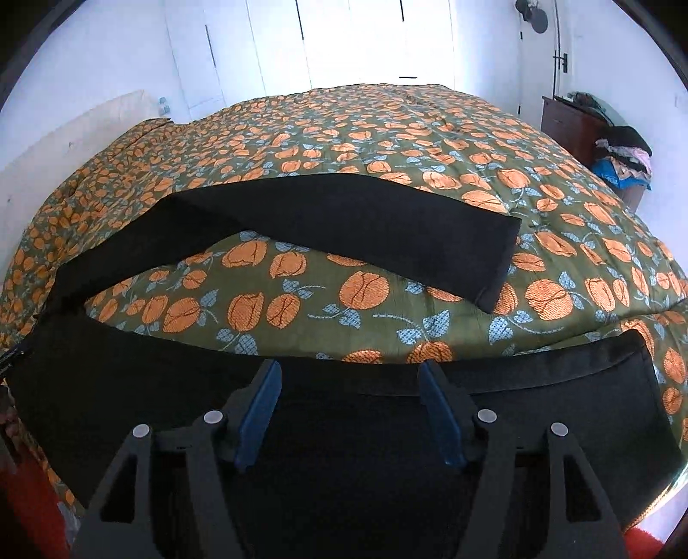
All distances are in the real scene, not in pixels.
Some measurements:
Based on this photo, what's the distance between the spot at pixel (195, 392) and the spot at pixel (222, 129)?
111 cm.

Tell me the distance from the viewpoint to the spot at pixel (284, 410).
13 cm.

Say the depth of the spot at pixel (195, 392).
14 cm.

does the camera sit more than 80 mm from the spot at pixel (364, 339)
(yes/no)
Yes.

